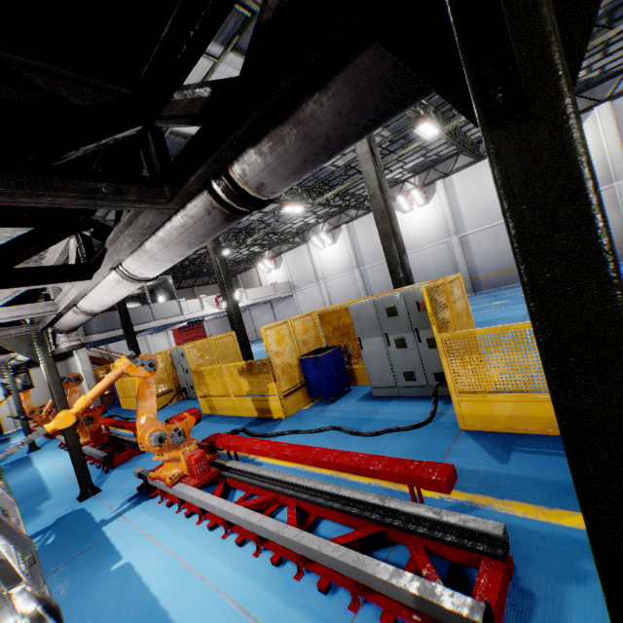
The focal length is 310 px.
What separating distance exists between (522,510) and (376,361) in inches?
160

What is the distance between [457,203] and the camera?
20547 millimetres

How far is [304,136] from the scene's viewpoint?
156 centimetres

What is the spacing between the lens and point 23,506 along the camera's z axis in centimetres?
659

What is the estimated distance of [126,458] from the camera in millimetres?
7488

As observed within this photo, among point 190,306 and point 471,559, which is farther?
point 190,306

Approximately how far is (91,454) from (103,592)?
551 centimetres

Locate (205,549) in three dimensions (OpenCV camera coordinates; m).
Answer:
(-1.26, 2.84, 3.72)

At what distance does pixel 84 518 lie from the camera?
5.33 meters

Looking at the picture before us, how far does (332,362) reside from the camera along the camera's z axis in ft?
25.3

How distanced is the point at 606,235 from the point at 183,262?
3036 centimetres

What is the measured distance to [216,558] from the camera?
352 cm

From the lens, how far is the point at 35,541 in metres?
5.02

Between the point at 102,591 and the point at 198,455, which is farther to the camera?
the point at 198,455

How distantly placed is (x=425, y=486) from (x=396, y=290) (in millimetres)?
4755

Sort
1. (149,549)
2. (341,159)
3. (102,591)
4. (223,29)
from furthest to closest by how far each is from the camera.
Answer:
(341,159) > (223,29) > (149,549) > (102,591)

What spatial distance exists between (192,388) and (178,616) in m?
10.6

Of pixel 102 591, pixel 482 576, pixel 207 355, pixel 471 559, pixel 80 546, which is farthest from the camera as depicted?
pixel 207 355

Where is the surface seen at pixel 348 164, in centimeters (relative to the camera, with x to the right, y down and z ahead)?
(199, -783, 1655)

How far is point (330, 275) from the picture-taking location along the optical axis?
28.2 metres

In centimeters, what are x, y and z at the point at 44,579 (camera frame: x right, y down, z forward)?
(-221, 222, 258)

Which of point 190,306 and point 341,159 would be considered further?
point 190,306

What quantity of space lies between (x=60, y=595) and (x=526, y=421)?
6.12 meters
